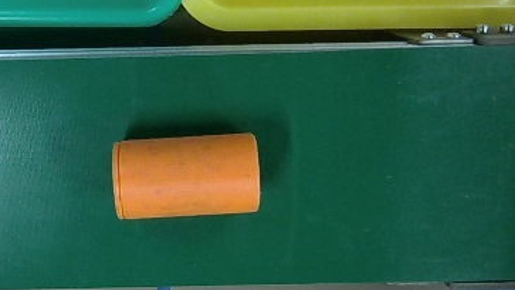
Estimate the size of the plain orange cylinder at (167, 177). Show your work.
Actual size ≈ 8.1 cm
Edge pixels: (114, 180), (259, 172)
Apparent size = √((259 − 114)² + (180 − 172)²) = 145 px
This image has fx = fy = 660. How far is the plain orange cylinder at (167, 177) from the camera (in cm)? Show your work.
Depth = focal length × actual size / apparent size = 660 × 8.1 / 145 = 36.9 cm
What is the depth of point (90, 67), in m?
0.38
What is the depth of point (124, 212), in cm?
37.8
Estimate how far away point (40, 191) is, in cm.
40.6
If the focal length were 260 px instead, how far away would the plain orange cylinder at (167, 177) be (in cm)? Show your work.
Depth = focal length × actual size / apparent size = 260 × 8.1 / 145 = 14.5 cm
